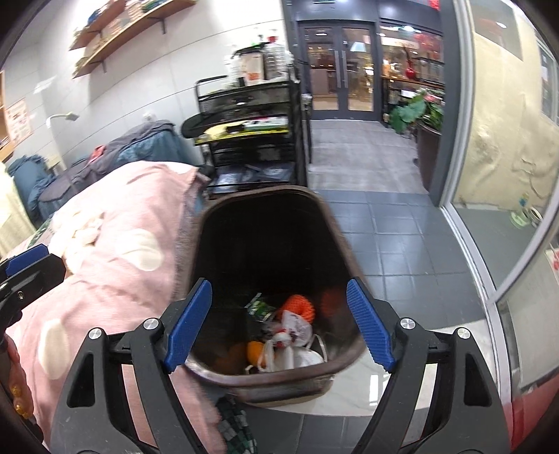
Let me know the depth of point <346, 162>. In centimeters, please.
219.7 cm
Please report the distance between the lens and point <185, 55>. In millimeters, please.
898 mm
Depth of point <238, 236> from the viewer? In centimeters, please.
41.0 cm
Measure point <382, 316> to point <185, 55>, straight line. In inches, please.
58.2 in
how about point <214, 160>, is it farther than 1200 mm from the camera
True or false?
false
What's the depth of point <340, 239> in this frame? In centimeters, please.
26.7 cm
